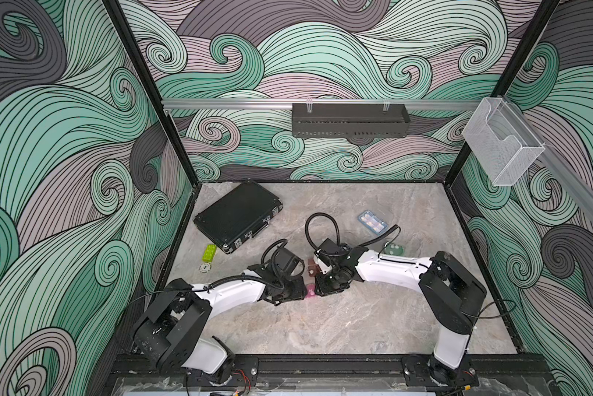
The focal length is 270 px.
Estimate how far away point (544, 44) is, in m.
0.78
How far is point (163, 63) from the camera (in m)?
0.87
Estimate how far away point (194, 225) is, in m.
1.05
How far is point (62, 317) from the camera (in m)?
0.61
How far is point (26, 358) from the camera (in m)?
0.53
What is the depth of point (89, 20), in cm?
68.8
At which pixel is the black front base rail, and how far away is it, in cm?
(492, 370), 76.4 cm
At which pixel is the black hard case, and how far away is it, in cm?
(230, 221), 104.8 cm
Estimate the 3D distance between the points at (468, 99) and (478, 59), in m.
0.14
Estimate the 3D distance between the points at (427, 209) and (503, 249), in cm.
30.1
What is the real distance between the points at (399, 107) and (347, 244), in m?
0.53
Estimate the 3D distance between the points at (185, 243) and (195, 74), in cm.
61.4
